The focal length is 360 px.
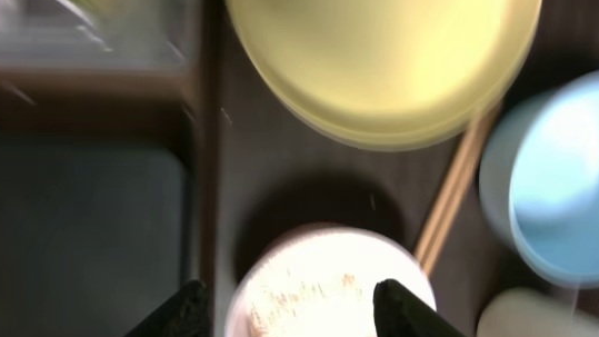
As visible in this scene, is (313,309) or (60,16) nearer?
(60,16)

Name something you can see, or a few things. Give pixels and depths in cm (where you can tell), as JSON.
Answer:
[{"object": "clear tub", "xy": [43, 20]}, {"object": "white bowl", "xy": [326, 305], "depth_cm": 24.3}, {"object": "black tray", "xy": [55, 249], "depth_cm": 21.1}, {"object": "yellow plate", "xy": [381, 48], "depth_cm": 22.5}]

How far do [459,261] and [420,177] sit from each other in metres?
0.070

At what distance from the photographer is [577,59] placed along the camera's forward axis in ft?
0.817

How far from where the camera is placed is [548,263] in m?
0.215

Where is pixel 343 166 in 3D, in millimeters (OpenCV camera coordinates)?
(28, -1, 233)

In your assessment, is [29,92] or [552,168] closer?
[29,92]

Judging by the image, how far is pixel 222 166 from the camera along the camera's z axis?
22.0 cm

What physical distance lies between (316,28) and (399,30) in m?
0.053

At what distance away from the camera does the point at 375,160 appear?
236mm

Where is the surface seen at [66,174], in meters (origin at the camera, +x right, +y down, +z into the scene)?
(-0.137, 0.003, 0.206)

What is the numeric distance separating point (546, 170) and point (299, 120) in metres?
0.179

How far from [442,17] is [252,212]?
6.74 inches

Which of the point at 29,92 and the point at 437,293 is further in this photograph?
the point at 437,293

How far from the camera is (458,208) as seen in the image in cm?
25.1

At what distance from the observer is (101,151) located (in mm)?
207

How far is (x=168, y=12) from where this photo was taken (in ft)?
0.641

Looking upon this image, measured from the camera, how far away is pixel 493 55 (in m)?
0.226
